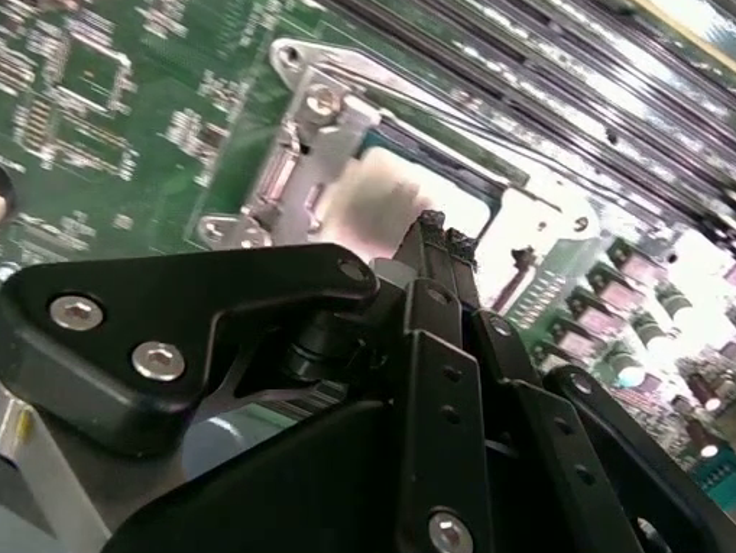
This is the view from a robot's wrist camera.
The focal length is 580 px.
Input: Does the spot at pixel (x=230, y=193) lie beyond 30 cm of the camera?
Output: No
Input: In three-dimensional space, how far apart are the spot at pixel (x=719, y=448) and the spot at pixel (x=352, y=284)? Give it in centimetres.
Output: Approx. 16.5 cm
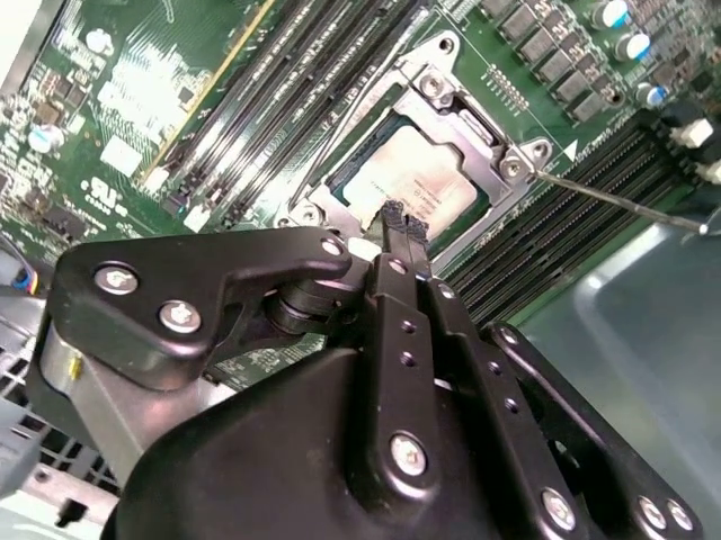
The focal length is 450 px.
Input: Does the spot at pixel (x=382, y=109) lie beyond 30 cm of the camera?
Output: No
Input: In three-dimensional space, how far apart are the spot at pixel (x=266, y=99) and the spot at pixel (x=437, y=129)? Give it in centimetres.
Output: Approx. 6.4 cm
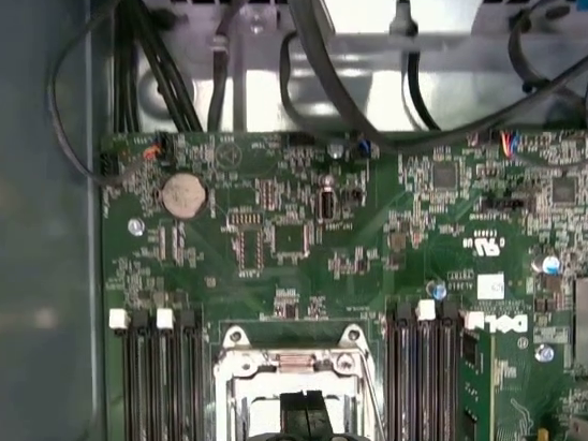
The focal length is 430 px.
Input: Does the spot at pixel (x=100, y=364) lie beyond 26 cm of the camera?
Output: No
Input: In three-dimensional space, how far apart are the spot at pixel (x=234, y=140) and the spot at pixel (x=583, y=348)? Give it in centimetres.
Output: Approx. 19.1 cm
